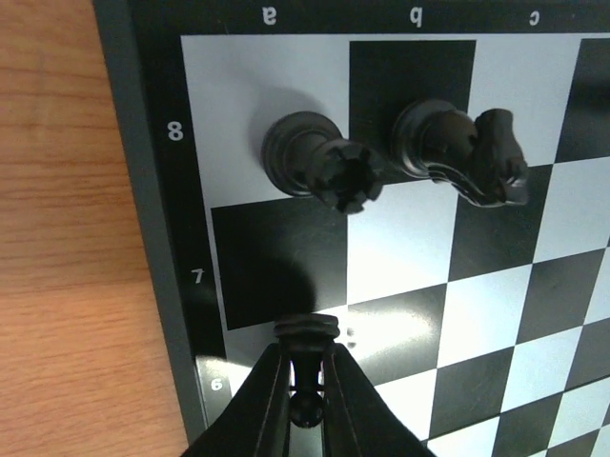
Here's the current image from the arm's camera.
Tell me the distance from the viewpoint to the surface at (139, 323). Answer in a sentence. The depth is 10.0 centimetres.
Guess how far the surface at (115, 88) is from the lens. Tell me briefly. 6.6 centimetres, roughly.
is the camera less than 6 centimetres away from the surface at (372, 317) no
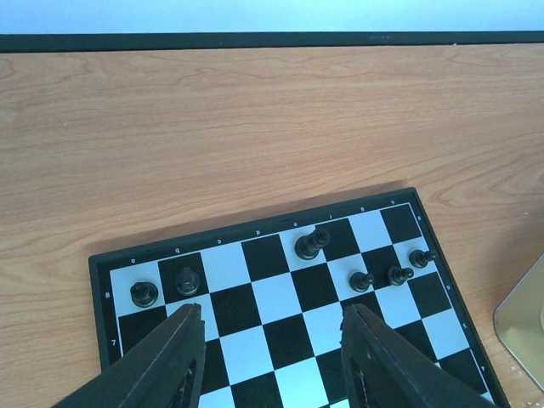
Tell me the distance from the viewpoint to the surface at (189, 312). Answer in a sentence. The depth is 8.8 centimetres.
Guess how far the surface at (308, 184) is from the lens. Tell me briefly. 30.8 centimetres, roughly.
is the camera less than 36 centimetres away from the surface at (240, 337) yes
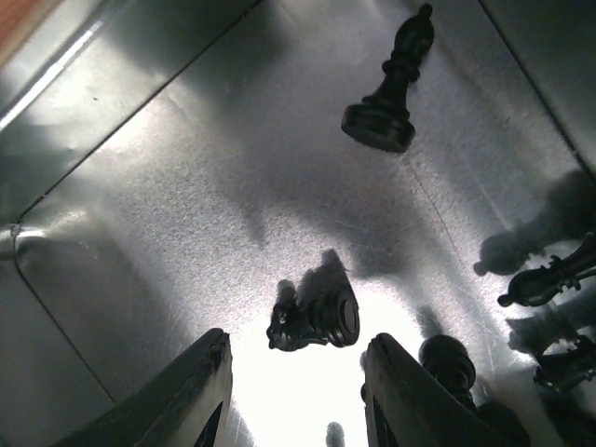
Tell me the distance from the viewpoint to the surface at (422, 120). Answer in a sentence. The depth is 10.5 centimetres.
Guess how far the surface at (472, 336) is from the lens. Tell me briefly. 11.5 centimetres, roughly.
is the camera less than 30 centimetres away from the surface at (81, 199) yes
